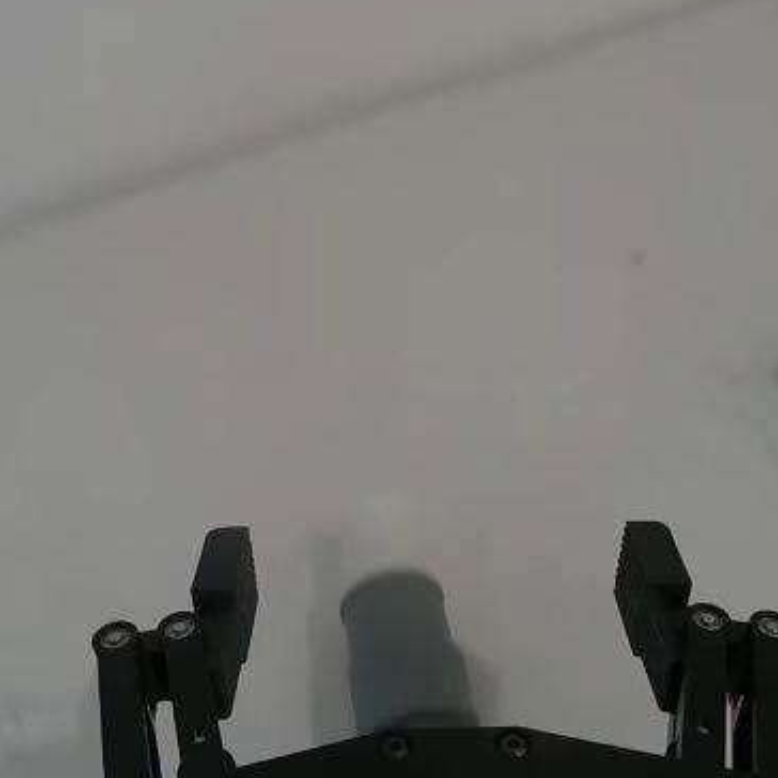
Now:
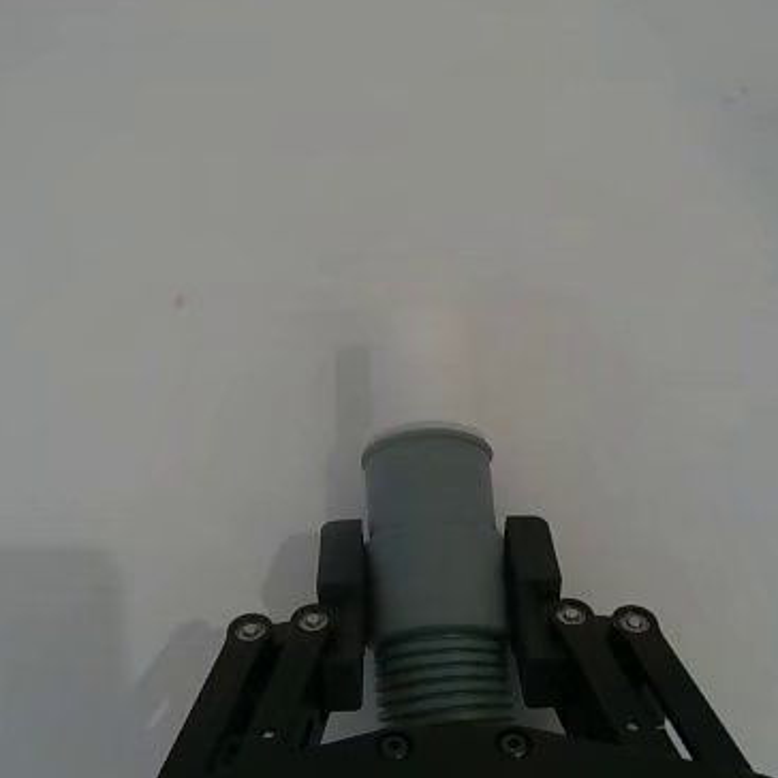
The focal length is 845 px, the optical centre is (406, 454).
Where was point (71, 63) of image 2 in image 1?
[211, 326]
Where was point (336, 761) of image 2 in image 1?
on the gripper
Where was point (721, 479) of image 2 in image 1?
hidden
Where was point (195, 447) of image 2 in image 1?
[289, 604]
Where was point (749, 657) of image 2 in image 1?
out of view
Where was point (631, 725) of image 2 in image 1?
on the gripper
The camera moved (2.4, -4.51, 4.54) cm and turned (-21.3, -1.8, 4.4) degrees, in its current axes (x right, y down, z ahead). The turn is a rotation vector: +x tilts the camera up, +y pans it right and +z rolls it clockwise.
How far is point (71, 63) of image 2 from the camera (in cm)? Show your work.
In image 1: (211, 326)
Lens distortion: small
With the camera's turn undone = (211, 326) rotated by (21.3, 1.8, -4.4) degrees = (191, -12)
Shift in x = 191 - 71 = 120 px
Pixels from centre = 191 - 406 = -215 px
Depth = (focal length · move right - pixels from centre · move ahead) / shift = (845 · 2.4 - (-215) · 4.54) / 120 = (2028 - (-976.1)) / 120 = 3004.1 / 120 = 25.0 cm
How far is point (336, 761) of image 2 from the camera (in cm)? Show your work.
In image 1: it moves with the camera, so can't triangulate
Depth ≈ 11.9 cm
